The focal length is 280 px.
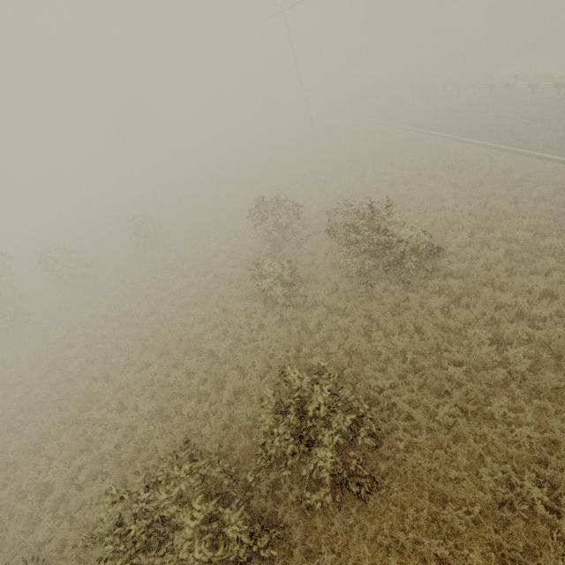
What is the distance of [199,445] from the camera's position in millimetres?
8734

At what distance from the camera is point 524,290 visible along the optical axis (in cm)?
892

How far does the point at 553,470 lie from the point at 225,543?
21.1 feet

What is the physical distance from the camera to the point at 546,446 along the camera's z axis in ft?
20.6

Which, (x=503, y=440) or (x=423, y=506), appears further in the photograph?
(x=503, y=440)

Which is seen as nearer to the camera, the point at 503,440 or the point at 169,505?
the point at 169,505

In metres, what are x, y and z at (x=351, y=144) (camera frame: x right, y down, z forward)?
(6.50, -12.95, 26.48)

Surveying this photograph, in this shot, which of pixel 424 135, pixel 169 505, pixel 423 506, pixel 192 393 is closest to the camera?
pixel 169 505

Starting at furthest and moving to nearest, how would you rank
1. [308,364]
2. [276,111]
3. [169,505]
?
[276,111] > [308,364] > [169,505]

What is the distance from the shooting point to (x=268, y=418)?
6020 mm

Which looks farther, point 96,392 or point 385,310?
point 96,392

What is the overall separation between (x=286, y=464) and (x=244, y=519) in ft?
4.35

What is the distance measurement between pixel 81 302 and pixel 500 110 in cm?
3259

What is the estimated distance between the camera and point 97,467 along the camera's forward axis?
9180 mm

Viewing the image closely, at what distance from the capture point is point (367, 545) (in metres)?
6.00

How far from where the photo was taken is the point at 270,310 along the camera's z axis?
12664mm

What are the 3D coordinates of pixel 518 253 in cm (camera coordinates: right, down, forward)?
(852, -104, 1020)

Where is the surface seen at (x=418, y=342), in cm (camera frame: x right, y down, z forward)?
(416, 182, 861)

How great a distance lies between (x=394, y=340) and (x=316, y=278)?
4.98 m
